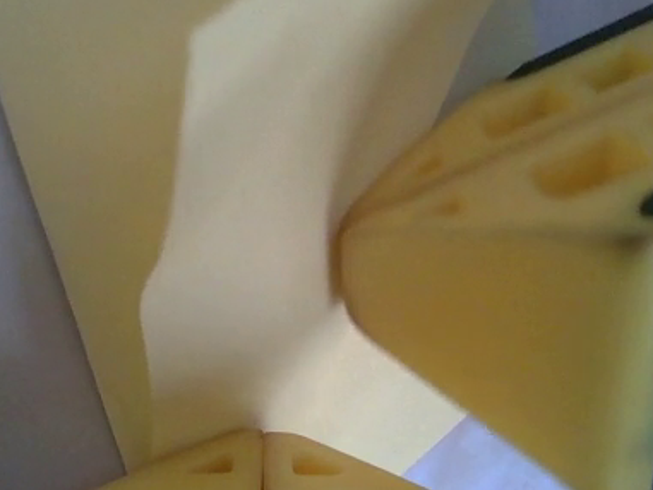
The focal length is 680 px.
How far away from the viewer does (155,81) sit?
75 millimetres

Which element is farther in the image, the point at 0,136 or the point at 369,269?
the point at 369,269

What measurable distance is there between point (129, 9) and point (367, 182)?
4.2 cm

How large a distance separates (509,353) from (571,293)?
0.038 feet

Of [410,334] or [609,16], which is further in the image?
[609,16]

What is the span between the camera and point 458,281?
0.07 metres

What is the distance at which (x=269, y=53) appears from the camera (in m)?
0.08

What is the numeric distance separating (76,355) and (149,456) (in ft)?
0.06

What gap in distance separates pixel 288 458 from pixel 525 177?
0.142 feet

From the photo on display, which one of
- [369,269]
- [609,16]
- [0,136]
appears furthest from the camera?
[609,16]

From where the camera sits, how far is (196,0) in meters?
0.08

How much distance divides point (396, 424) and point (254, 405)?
1.36 inches

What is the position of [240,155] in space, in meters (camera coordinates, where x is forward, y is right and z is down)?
(0.083, -0.011, -0.011)

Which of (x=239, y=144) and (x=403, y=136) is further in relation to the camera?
(x=403, y=136)

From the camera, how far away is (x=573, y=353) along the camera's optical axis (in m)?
0.07

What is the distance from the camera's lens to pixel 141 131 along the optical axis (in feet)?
0.24

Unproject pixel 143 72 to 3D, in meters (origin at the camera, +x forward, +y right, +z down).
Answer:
(0.074, -0.021, -0.019)

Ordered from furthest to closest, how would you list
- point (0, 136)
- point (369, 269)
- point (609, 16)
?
point (609, 16) → point (369, 269) → point (0, 136)

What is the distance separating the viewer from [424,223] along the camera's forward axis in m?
0.08

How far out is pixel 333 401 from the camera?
0.341 feet

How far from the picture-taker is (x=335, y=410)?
0.344ft

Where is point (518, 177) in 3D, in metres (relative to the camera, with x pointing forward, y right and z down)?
(0.076, 0.021, -0.007)

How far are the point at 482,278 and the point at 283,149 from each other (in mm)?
30
